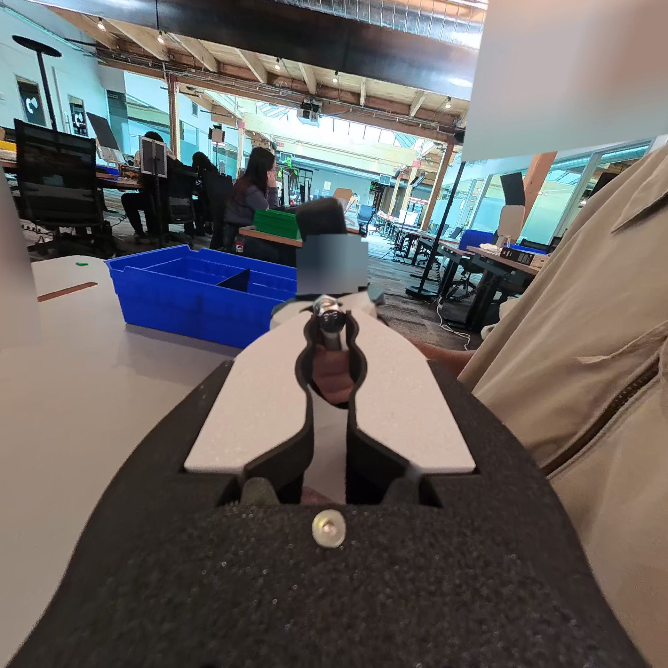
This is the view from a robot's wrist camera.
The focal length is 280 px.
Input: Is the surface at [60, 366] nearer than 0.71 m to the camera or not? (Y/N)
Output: Y
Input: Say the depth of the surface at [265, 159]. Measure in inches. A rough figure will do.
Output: roughly 81 in
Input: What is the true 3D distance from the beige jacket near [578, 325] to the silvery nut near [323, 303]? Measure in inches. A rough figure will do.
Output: roughly 9 in
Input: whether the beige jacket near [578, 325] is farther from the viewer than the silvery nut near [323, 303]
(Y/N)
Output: Y
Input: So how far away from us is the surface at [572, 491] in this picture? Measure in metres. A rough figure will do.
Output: roughly 0.19 m
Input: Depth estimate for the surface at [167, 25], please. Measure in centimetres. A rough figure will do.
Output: roughly 334 cm
